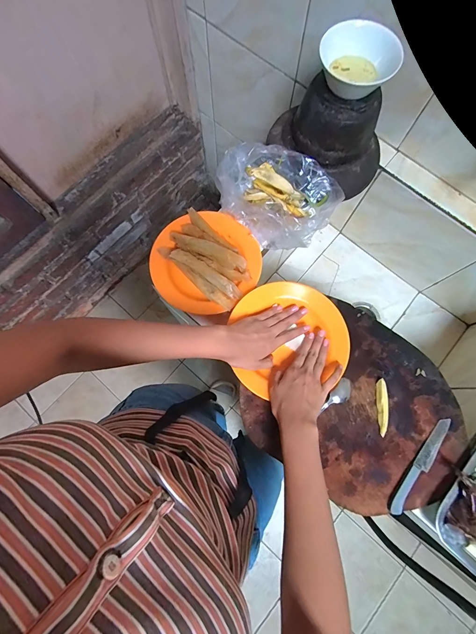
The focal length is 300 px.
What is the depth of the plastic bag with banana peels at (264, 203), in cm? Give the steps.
Edges: (228, 149), (317, 232)
Real span across the line of sight ≈ 24.2 cm
Span in pixels = √((317 − 228)² + (232 − 149)²) = 122 px
Depth = focal length × real span / span in pixels = 300 × 24.2 / 122 = 59.5 cm
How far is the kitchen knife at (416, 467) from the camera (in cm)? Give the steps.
Edges: (450, 419), (390, 514)
Real span across the line of sight ≈ 18.8 cm
Span in pixels = √((450 − 390)² + (514 − 419)²) = 112 px
Depth = focal length × real span / span in pixels = 300 × 18.8 / 112 = 50.4 cm
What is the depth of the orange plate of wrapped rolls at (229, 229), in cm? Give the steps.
Edges: (148, 264), (262, 264)
Real span across the line of sight ≈ 21.9 cm
Span in pixels = 262 − 148 = 114 px
Depth = focal length × real span / span in pixels = 300 × 21.9 / 114 = 57.6 cm
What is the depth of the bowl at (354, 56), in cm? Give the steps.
Edges: (319, 57), (403, 57)
Real span across the line of sight ≈ 14.2 cm
Span in pixels = 403 − 319 = 84 px
Depth = focal length × real span / span in pixels = 300 × 14.2 / 84 = 50.7 cm
